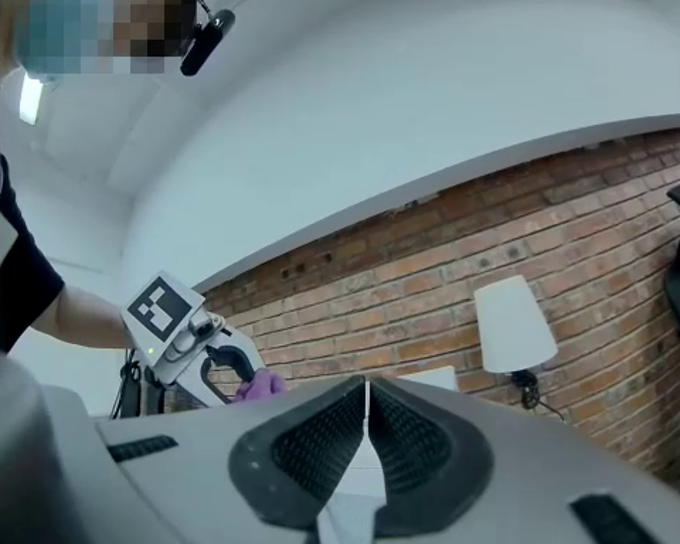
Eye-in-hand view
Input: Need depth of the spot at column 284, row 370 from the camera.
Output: The depth is 73.1 cm.
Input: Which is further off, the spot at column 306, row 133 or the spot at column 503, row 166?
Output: The more distant is the spot at column 306, row 133.
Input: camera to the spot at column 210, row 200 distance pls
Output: 94.3 cm from the camera.
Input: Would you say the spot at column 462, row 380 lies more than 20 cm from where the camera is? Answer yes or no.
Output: yes
